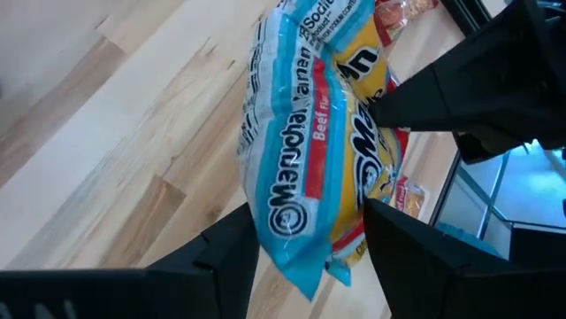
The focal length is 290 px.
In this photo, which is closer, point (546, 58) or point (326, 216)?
point (326, 216)

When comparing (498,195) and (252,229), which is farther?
(498,195)

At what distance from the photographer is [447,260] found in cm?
6.2

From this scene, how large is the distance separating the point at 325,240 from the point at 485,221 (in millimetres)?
2522

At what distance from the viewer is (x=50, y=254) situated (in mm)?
256

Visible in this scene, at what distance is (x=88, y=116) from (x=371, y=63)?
0.888 feet

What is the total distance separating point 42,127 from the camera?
0.849 ft

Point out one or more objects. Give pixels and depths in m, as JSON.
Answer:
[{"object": "packet", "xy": [301, 257], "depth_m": 0.093}]

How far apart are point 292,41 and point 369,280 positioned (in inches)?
16.24

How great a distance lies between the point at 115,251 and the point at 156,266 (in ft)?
0.885

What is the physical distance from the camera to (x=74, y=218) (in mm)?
266

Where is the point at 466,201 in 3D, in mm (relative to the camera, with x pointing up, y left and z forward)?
(-277, -1277, 2003)

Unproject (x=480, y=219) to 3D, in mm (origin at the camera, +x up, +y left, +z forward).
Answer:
(-415, -1425, 2070)

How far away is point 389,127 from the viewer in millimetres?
152

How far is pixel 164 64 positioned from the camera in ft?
1.023

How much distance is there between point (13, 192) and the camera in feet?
0.809

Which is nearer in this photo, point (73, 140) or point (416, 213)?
point (73, 140)

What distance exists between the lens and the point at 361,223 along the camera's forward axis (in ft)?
0.363
